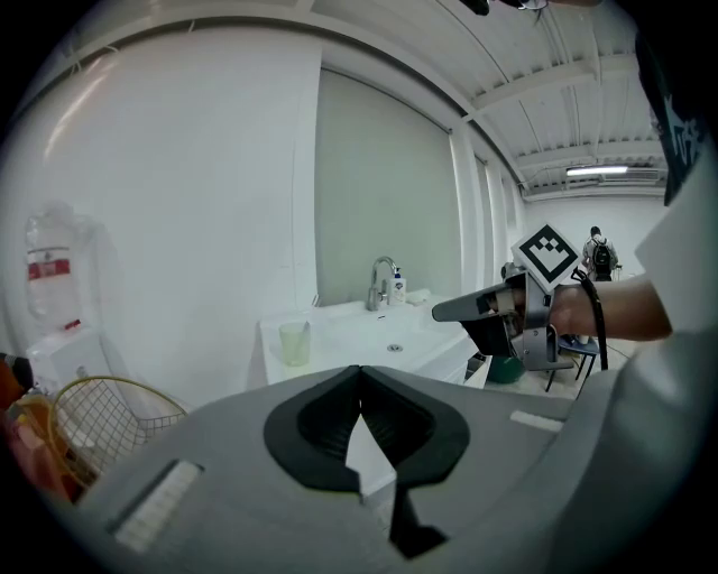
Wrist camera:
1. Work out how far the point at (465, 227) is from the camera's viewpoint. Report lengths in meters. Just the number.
1.557
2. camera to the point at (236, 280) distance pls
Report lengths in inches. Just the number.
21.6
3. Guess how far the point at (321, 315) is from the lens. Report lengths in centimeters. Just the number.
69.7
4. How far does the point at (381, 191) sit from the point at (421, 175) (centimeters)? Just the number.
50.9
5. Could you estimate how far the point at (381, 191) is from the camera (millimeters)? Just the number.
1015
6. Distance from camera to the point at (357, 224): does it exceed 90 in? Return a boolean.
false
